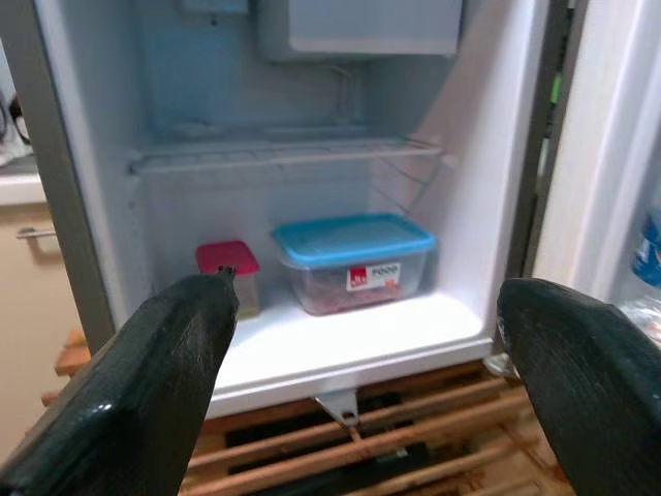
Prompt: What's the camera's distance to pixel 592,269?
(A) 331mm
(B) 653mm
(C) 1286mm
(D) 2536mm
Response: (A)

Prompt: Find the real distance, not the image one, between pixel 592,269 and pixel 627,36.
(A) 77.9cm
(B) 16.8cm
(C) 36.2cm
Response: (B)

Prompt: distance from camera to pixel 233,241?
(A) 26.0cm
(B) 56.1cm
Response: (B)

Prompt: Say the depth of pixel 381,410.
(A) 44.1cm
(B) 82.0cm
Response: (A)

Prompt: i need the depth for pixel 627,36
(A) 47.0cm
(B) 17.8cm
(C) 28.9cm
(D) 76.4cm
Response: (C)

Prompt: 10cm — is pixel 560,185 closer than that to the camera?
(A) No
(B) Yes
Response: (A)

